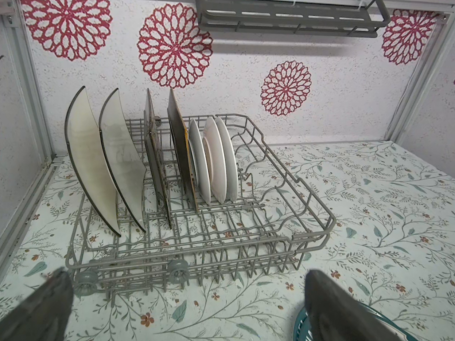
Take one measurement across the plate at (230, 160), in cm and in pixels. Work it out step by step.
True size ≈ 16.0 cm
Edges: (222, 120), (234, 201)
Size in pixels = sqrt((234 - 222)^2 + (201 - 120)^2) = 82 px
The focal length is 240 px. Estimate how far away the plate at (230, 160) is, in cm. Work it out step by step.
Depth = focal length * true size / size in pixels = 240 * 16.0 / 82 = 46.8 cm
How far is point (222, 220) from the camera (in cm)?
52.8
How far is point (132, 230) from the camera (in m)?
0.493
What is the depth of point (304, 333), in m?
0.335
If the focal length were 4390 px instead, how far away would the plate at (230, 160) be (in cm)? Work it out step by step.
Depth = focal length * true size / size in pixels = 4390 * 16.0 / 82 = 856.6 cm
